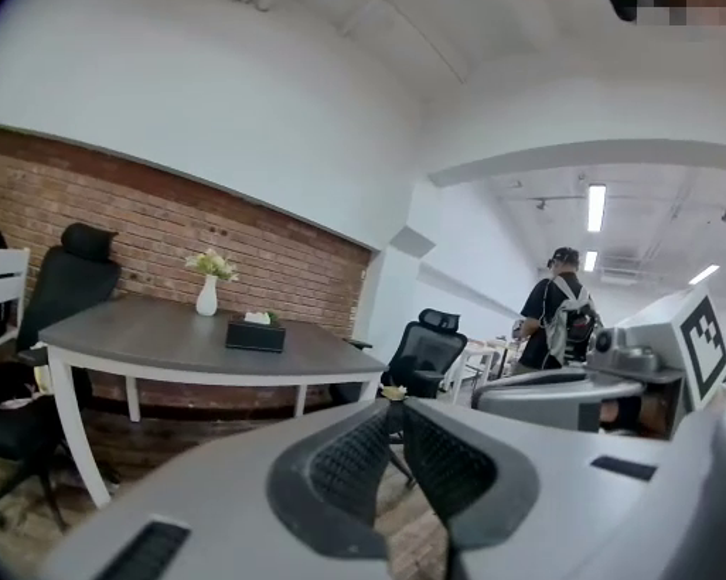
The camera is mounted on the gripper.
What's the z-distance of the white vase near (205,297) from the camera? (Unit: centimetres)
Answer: Around 98.4 cm.
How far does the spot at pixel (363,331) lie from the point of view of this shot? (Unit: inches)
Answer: Around 65.4 in.
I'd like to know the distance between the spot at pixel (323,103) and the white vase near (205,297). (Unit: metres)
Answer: Around 1.445 m.
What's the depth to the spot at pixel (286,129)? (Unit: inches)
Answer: Around 45.3 in.
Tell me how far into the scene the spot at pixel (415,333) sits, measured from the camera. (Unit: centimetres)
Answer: Around 164.8 cm.
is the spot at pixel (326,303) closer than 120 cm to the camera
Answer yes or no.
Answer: No.
